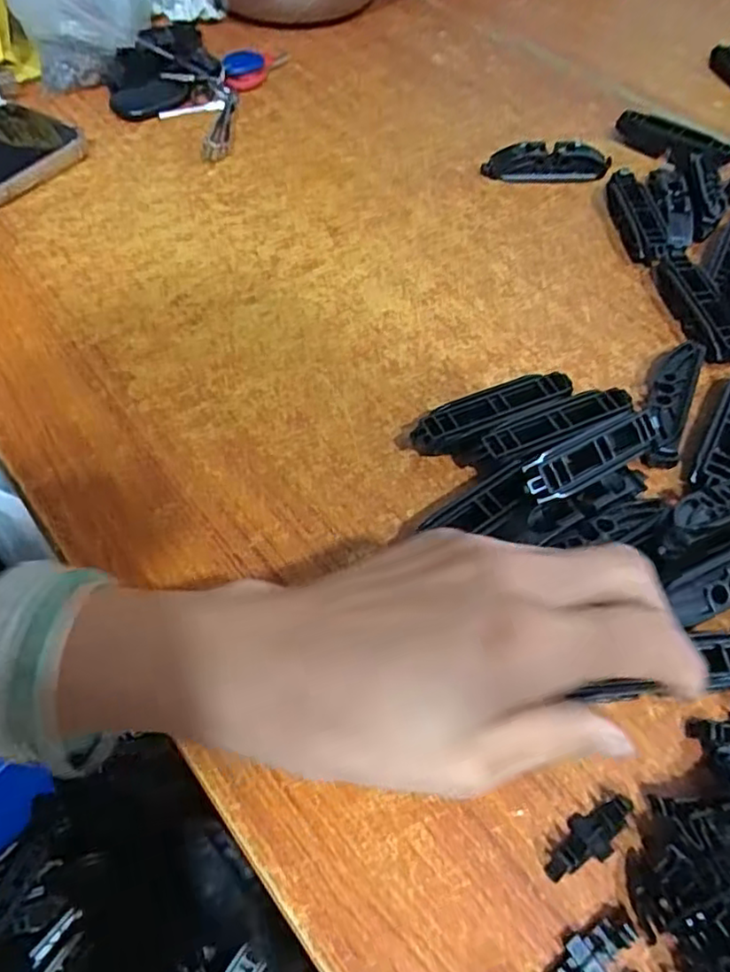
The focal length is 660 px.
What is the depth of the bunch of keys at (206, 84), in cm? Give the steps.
Opposite edges: (118, 50), (238, 107)
Actual size: about 9.3 cm
Size in the image = sqrt((238 - 118)^2 + (107 - 50)^2) = 133 px
Distance from the camera = focal length * actual size / size in the image = 660 * 9.3 / 133 = 46.2 cm
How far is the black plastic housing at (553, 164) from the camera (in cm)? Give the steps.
Opposite edges: (481, 164), (611, 164)
Actual size: about 8.3 cm
Size in the image = 611 - 481 = 130 px
Distance from the camera = focal length * actual size / size in the image = 660 * 8.3 / 130 = 42.1 cm
